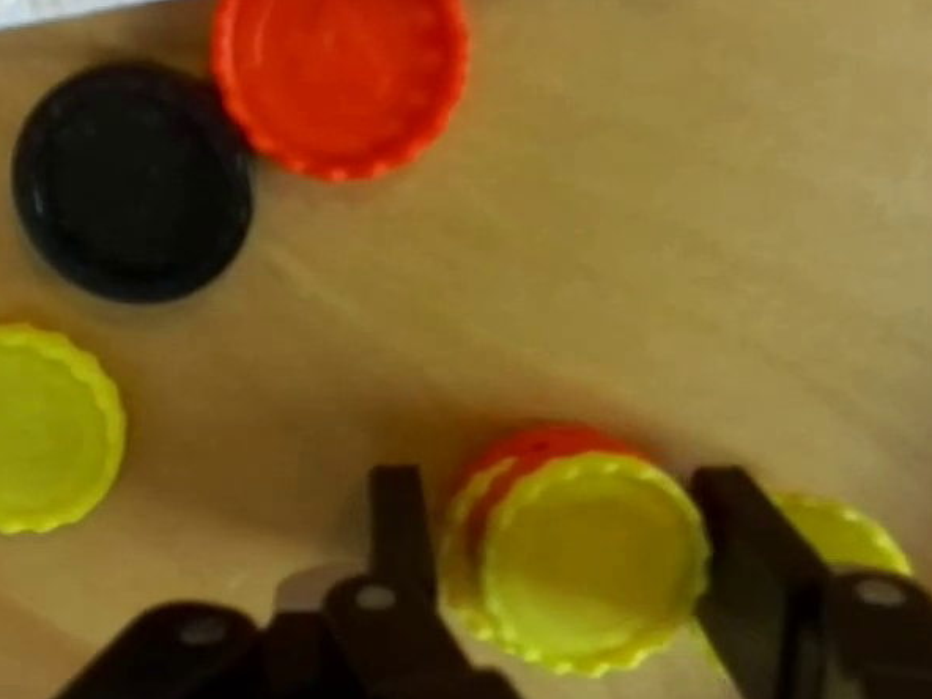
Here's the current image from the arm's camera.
The black disc at 134,180 has a width of 3.1 centimeters.
The real-world distance between the yellow disc at 597,564 and the stacked discs at 548,441 is approximately 1.9 centimeters.
A straight line from the red disc at 339,62 to the black disc at 134,180 would be 3.1 centimeters long.
